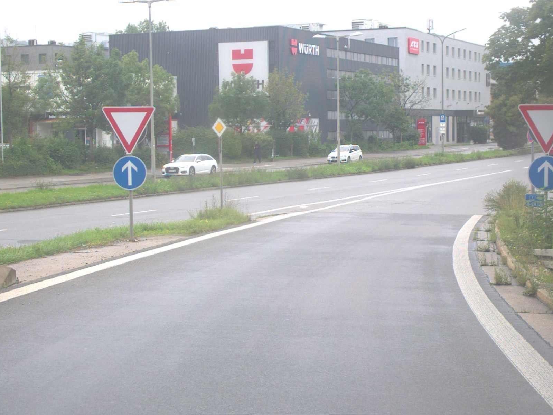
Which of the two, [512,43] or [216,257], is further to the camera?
[512,43]

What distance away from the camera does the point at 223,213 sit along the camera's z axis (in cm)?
3335

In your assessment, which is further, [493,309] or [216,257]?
[216,257]

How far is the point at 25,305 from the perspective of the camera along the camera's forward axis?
1362 centimetres

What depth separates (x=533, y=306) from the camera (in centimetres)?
1471

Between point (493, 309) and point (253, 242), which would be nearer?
point (493, 309)

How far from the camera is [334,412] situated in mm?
7963

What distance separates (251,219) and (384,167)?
42.2m

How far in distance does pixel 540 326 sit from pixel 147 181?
14.9 meters

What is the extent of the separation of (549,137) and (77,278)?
11.8 metres

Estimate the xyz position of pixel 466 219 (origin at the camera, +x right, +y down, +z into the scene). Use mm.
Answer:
(5641, 348, 35167)

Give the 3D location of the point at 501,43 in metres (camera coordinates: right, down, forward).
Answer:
(4.88, -3.53, 25.63)

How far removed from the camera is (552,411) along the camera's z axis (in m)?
8.08

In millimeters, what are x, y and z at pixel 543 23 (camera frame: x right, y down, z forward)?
(5855, -4008, 25917)

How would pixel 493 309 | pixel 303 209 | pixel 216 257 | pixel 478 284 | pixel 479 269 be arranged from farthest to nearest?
pixel 303 209
pixel 216 257
pixel 479 269
pixel 478 284
pixel 493 309

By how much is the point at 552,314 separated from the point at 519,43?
13030mm

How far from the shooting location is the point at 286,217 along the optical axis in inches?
1380

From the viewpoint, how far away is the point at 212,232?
93.3 ft

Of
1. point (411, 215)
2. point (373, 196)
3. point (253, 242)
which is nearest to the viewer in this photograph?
point (253, 242)

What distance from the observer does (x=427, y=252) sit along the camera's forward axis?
23415 millimetres

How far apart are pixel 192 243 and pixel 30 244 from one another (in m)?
3.49

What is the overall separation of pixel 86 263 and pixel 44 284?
4.12 meters

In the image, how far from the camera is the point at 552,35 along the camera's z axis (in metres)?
26.1
